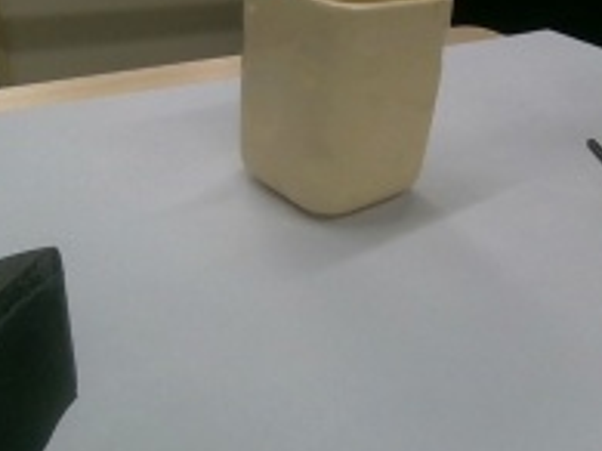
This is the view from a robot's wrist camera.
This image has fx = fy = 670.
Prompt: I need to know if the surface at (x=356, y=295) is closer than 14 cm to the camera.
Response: No

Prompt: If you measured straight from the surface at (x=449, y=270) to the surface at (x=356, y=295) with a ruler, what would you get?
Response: About 5.2 cm

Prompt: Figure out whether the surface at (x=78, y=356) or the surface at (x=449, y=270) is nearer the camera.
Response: The surface at (x=78, y=356)

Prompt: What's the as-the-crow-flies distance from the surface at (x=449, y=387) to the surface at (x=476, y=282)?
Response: About 7.3 cm

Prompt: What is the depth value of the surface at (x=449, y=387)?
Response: About 25.1 cm

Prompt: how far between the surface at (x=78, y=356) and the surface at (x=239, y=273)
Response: About 8.0 cm

